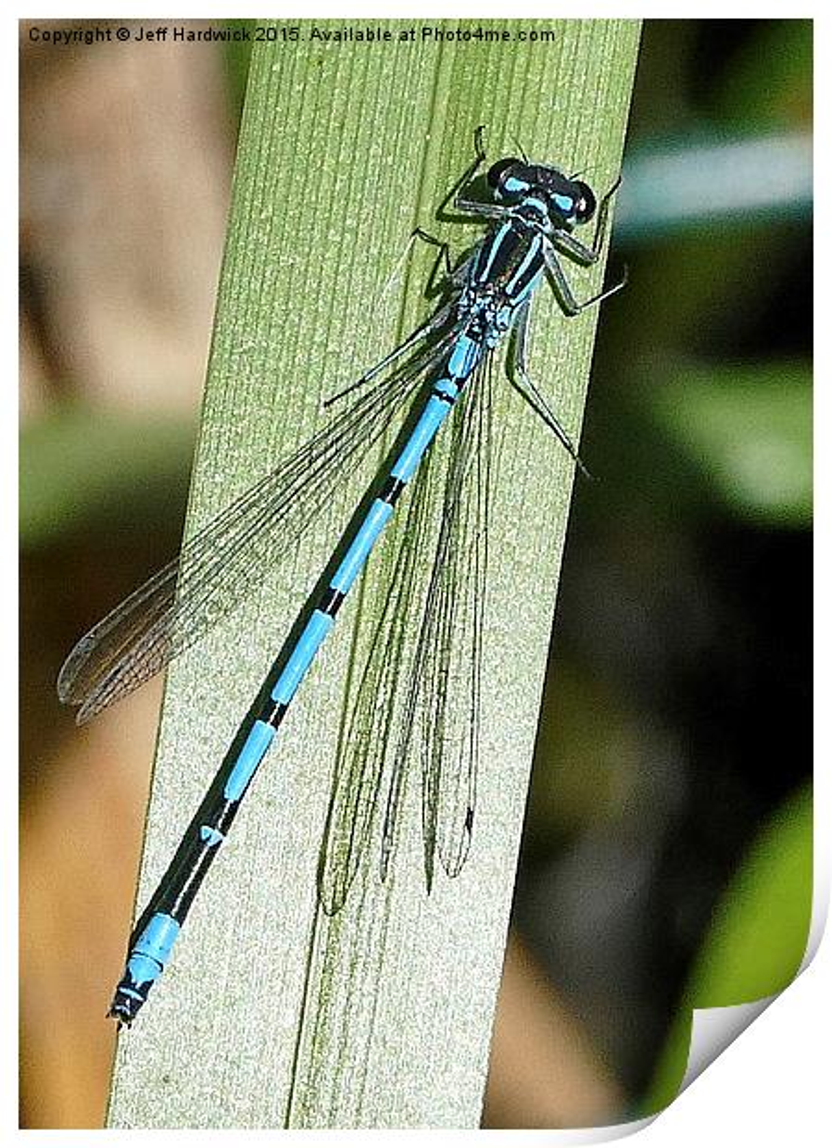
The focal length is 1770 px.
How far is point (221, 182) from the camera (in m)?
0.062
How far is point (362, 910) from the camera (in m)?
0.063
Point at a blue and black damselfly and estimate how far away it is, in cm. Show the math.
Position in the image: (436, 604)
Edge pixels: (132, 1019), (554, 167)
Size in the image = sqrt((554 - 132)^2 + (1019 - 167)^2) = 951 px
Actual size: about 3.4 cm
Distance from the camera = focal length * actual size / size in the image = 1770 * 3.4 / 951 = 6.3 cm
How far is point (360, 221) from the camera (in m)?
0.063
